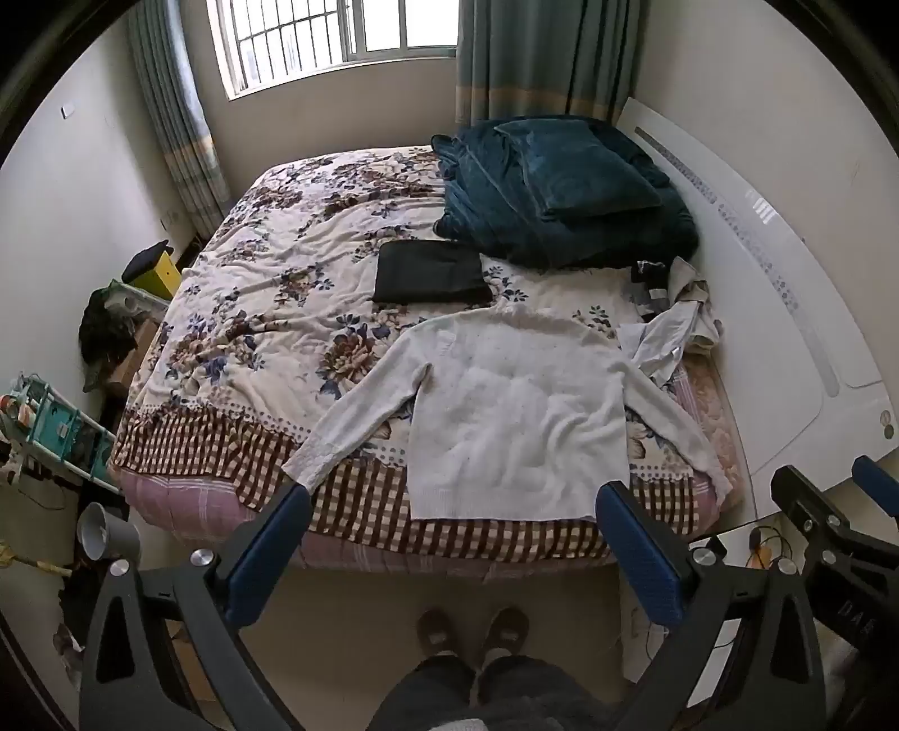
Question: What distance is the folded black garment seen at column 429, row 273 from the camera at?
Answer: 95.6 cm

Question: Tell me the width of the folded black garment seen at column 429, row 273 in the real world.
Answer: 30.7 cm

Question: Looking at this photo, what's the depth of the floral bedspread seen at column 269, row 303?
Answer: 92.8 cm

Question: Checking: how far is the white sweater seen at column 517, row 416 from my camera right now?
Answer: 73.3 cm

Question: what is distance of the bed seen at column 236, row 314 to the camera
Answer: 90.9 cm

